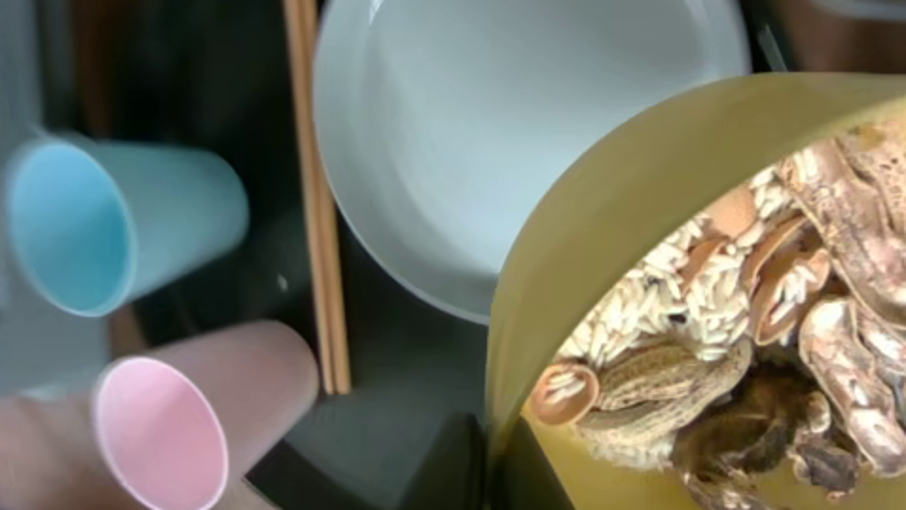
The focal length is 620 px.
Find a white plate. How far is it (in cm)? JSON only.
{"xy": [531, 4], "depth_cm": 25.9}
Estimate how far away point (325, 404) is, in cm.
34.1
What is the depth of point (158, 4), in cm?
31.5
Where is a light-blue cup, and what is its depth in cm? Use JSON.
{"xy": [126, 211], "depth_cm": 24.9}
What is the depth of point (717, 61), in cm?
23.4
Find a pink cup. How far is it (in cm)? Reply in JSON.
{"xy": [184, 416], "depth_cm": 30.4}
